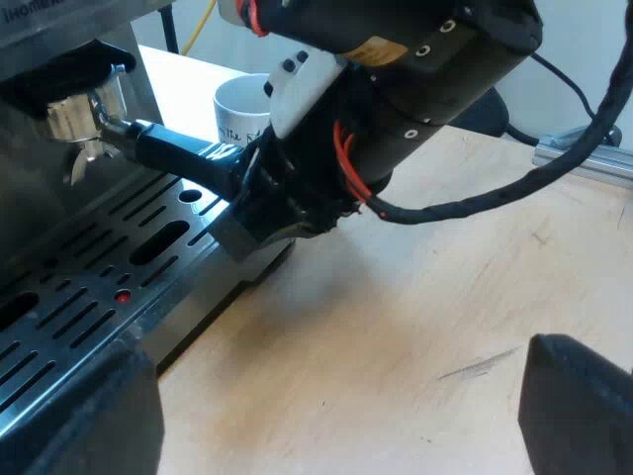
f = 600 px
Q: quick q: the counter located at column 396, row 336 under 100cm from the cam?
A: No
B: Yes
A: B
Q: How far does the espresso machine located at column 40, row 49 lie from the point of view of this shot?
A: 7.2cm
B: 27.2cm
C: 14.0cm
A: B
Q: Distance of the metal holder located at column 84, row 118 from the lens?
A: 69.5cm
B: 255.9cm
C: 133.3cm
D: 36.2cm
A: D
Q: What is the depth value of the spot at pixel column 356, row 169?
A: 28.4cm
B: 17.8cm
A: A
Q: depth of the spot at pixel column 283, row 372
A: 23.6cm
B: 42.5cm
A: B
